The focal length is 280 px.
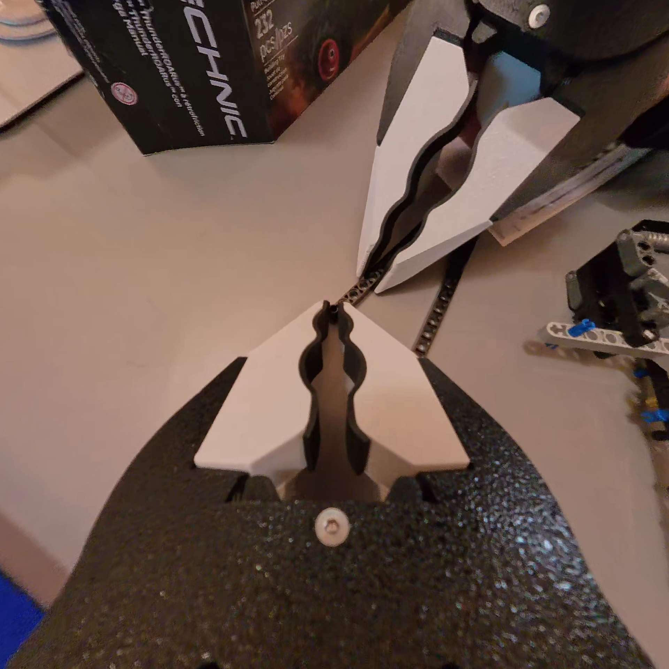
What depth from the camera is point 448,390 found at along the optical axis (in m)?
0.08

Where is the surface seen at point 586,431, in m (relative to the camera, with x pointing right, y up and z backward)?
(0.129, -0.050, -0.144)

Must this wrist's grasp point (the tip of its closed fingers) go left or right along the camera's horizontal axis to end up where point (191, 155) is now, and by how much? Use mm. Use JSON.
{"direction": "left", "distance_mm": 98}

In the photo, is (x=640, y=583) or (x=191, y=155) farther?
(x=191, y=155)

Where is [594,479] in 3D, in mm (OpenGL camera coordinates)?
(128, -71, -138)

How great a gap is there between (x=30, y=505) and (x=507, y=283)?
276 mm

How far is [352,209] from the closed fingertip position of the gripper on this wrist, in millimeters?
72

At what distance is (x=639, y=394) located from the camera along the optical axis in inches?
5.83

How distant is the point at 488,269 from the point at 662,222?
0.08 metres

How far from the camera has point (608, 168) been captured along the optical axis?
177mm

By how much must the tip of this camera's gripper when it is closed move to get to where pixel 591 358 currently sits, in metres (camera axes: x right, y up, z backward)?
(0.141, -0.028, -0.001)

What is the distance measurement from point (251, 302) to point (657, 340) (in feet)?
0.62

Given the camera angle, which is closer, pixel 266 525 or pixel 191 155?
pixel 266 525

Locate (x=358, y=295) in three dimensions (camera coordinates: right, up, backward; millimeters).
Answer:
(14, 22, -160)

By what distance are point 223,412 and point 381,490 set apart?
98 millimetres

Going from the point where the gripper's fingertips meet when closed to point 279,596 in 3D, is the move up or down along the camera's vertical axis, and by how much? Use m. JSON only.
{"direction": "down", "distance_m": 0.054}

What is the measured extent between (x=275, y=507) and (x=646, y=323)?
0.16 meters

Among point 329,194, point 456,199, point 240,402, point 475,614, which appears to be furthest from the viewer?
point 329,194

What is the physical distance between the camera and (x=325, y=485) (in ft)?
0.45

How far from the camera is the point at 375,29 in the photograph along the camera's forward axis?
212mm

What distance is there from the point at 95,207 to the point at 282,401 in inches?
7.87

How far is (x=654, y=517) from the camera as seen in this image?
0.13 metres

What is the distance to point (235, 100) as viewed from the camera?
6.51 inches

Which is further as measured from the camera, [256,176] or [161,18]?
[256,176]

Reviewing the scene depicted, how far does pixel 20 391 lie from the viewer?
0.15 m

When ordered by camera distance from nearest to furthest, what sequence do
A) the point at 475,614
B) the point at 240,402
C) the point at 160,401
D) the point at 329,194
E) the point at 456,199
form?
the point at 475,614 → the point at 240,402 → the point at 456,199 → the point at 160,401 → the point at 329,194

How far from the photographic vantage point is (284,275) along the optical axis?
0.17m
